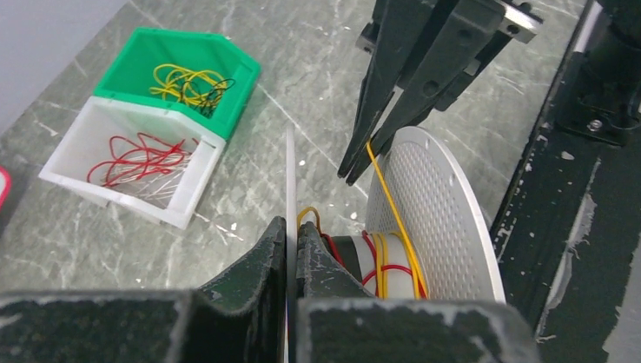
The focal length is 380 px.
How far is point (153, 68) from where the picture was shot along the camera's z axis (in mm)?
536

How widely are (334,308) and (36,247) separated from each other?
591mm

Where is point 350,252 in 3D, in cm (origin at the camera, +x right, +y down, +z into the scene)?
(1.5, 3.5, 18.6)

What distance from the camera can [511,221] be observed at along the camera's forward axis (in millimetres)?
389

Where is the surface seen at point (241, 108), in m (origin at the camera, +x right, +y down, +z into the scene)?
(-0.104, -0.094, 0.487)

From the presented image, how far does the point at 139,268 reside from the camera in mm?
442

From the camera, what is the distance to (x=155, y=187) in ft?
1.55

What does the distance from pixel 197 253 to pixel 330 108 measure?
246 mm

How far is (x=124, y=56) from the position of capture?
49.6 centimetres

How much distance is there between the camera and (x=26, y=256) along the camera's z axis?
479 mm

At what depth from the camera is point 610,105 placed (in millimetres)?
409

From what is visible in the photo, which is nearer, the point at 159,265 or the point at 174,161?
the point at 159,265

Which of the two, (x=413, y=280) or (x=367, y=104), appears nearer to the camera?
(x=413, y=280)

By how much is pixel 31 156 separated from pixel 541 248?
691mm

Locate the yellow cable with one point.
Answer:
[393, 207]

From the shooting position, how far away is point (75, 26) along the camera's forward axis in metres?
0.62

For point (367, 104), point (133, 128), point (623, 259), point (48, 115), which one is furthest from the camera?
point (48, 115)

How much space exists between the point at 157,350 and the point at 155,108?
46.2cm
